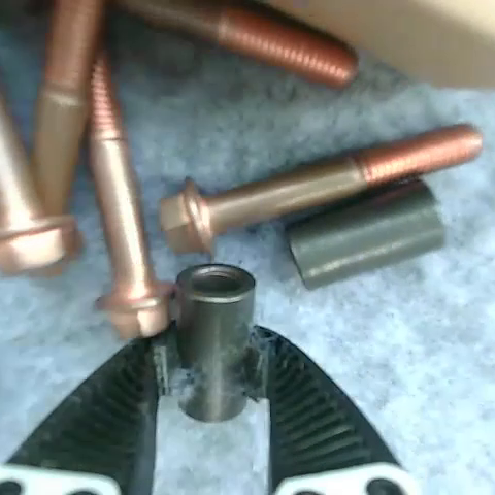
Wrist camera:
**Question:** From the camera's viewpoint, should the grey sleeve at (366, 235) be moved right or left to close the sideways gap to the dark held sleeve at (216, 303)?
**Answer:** left

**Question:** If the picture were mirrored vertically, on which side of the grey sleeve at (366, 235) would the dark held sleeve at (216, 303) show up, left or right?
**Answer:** left

